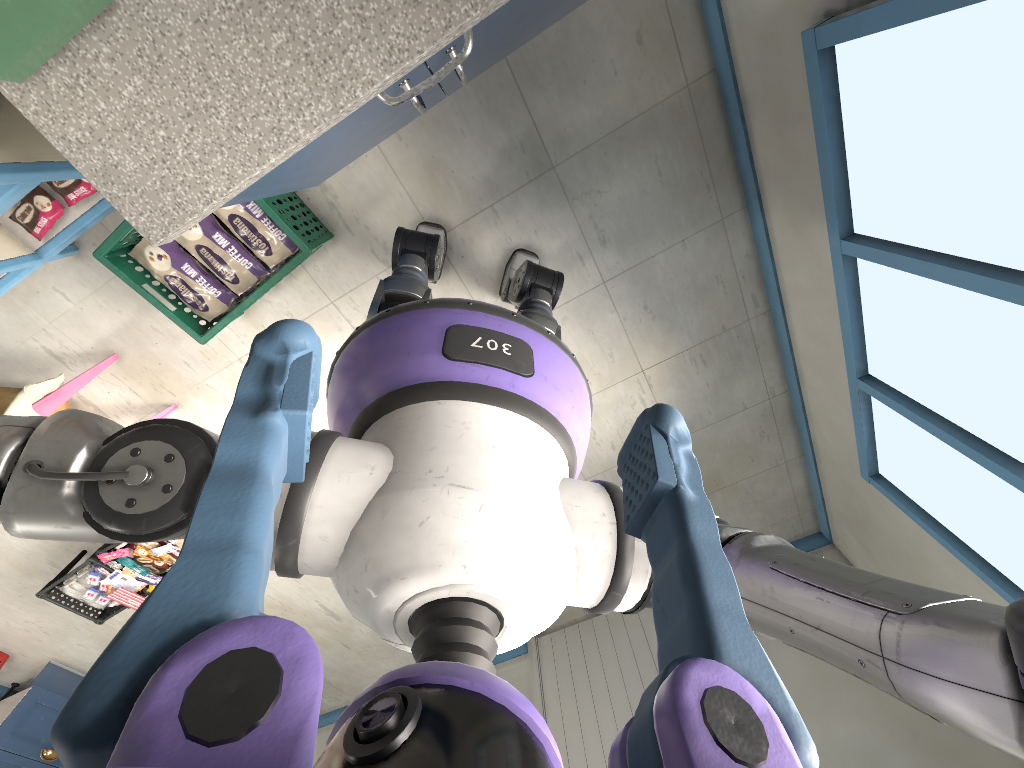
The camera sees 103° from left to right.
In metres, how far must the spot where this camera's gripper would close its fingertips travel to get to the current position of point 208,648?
0.10

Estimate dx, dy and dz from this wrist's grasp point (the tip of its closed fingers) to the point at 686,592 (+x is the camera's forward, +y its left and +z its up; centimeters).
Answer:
(-5.4, -4.3, -3.6)

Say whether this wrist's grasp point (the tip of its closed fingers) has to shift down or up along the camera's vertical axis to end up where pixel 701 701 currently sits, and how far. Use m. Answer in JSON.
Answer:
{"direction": "down", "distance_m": 0.040}

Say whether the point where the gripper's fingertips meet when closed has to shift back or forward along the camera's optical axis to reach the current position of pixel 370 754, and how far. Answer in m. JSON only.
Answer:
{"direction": "forward", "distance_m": 0.059}

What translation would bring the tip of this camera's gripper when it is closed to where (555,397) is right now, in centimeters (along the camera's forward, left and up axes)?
(37.3, -6.3, -1.1)

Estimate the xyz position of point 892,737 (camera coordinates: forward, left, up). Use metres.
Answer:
(1.652, -1.531, -1.423)

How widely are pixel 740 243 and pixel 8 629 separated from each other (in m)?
4.23

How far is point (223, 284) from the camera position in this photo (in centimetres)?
131.0

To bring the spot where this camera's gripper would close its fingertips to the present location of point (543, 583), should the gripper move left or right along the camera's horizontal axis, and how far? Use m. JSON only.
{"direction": "right", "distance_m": 0.035}

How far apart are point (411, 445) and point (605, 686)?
2577 millimetres

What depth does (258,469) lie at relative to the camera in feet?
0.25

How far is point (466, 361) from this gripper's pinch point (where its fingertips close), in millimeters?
347

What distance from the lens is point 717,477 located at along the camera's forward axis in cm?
207.6

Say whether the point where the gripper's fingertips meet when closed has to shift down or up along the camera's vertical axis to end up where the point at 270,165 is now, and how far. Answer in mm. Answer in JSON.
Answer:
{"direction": "up", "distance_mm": 296}

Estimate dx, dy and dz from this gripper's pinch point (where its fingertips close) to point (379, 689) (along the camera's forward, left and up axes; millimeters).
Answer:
(104, 69, -173)

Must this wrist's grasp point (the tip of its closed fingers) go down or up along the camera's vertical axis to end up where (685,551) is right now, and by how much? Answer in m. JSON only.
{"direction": "down", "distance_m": 0.031}

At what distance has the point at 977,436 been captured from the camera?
97.3 centimetres

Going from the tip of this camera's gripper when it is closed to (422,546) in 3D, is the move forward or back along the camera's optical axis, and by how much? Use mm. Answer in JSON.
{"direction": "forward", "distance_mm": 178}

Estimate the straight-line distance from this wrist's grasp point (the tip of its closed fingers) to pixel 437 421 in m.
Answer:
0.28

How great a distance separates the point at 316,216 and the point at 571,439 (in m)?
1.29
